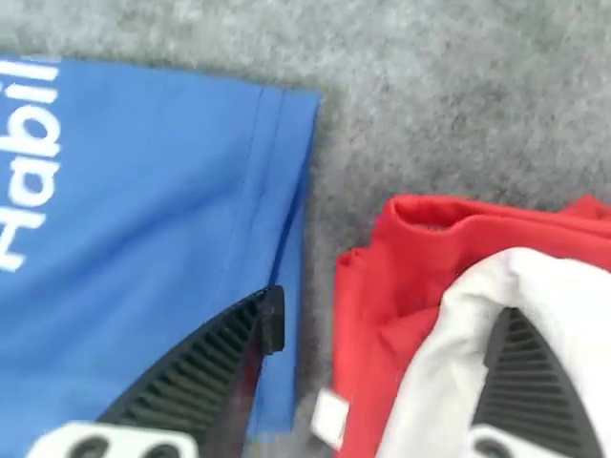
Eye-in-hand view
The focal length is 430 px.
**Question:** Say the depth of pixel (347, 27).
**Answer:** 14.1 cm

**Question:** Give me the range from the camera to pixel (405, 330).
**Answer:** 13.2 cm

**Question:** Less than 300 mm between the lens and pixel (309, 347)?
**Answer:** yes

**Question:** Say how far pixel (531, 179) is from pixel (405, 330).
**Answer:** 7.5 cm

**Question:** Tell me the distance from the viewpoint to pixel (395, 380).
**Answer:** 13.4 cm

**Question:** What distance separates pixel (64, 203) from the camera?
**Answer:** 13.1 cm

